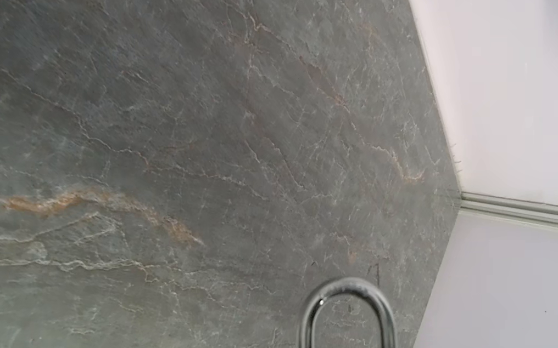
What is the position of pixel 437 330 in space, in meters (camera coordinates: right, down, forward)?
(0.298, 0.273, 0.647)

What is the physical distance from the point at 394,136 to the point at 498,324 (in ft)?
1.309

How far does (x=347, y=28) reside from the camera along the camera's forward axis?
39.7 centimetres

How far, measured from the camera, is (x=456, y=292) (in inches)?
26.46

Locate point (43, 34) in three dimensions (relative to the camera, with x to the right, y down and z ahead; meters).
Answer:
(-0.120, -0.068, 0.216)

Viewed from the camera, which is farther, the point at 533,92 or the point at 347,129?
the point at 533,92

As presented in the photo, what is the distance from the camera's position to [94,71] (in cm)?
23.4

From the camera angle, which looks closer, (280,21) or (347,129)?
(280,21)

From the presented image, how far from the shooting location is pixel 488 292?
0.647 meters

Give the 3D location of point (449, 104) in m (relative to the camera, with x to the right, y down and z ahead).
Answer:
(0.308, -0.116, 0.624)

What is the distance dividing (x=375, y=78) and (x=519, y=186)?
1.514 feet

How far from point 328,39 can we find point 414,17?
209mm

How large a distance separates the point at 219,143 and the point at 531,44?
0.462 metres

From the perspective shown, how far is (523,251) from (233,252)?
2.054ft

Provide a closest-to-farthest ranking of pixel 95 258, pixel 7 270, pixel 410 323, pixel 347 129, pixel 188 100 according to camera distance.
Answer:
1. pixel 7 270
2. pixel 95 258
3. pixel 188 100
4. pixel 347 129
5. pixel 410 323

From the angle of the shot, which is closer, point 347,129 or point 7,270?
point 7,270

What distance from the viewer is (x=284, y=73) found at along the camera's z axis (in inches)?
13.32

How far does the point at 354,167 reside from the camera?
0.436 meters

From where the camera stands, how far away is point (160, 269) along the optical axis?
27.5 cm

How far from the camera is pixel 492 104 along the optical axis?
0.579 m

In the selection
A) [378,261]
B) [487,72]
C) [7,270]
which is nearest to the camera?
[7,270]

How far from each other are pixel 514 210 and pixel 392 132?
415 mm

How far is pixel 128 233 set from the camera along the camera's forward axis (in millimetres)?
257
